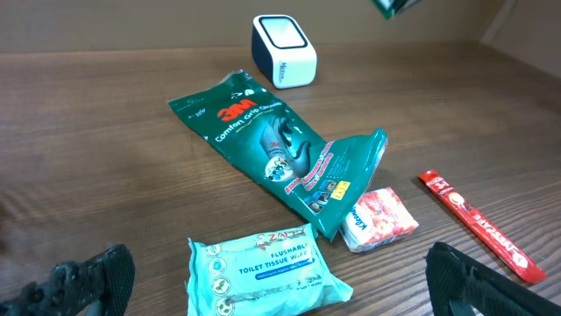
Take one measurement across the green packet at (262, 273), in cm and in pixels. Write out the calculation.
Real size ≈ 10.9 cm
Endpoints: (188, 283), (326, 266)
Size in the image = sqrt((326 - 188)^2 + (283 - 266)^2) = 139 px
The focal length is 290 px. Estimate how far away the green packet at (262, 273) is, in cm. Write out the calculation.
Distance = focal length * real size / size in the image = 290 * 10.9 / 139 = 22.7 cm
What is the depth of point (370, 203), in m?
0.297
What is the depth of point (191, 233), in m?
0.273
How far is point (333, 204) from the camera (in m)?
0.275
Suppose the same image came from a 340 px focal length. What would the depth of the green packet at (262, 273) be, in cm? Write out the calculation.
Distance = focal length * real size / size in the image = 340 * 10.9 / 139 = 26.7 cm
